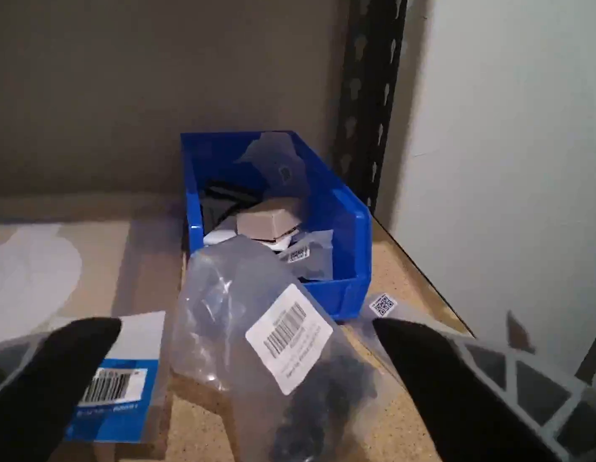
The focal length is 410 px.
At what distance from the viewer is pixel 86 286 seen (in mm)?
200

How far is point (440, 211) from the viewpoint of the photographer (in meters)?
0.504

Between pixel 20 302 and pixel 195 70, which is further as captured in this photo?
pixel 195 70

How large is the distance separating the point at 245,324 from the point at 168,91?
0.898ft

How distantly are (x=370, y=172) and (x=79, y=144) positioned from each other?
0.938 ft

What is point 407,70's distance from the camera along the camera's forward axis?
40.6 centimetres

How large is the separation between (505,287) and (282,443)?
538 millimetres

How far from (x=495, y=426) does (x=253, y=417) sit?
110mm

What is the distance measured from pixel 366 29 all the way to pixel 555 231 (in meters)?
0.406

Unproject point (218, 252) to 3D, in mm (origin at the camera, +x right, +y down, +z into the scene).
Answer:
(-36, 10, 185)

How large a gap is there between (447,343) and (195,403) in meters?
0.150

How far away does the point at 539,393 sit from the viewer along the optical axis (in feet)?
0.252

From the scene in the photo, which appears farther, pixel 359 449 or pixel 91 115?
pixel 91 115

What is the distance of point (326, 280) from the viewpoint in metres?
0.250

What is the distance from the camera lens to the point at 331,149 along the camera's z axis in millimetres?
424

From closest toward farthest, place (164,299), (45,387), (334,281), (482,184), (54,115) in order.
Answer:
1. (45,387)
2. (164,299)
3. (334,281)
4. (54,115)
5. (482,184)

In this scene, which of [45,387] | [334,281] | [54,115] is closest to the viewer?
[45,387]

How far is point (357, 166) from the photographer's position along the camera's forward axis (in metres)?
0.419

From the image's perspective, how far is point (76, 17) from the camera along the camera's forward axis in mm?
308

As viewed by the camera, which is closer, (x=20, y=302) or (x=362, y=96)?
(x=20, y=302)

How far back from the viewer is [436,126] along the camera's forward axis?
0.446 m

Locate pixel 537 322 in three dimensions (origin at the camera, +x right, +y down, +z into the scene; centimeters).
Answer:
(39.1, 14.8, 66.4)

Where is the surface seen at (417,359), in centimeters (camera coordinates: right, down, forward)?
(2.8, 3.0, 9.6)
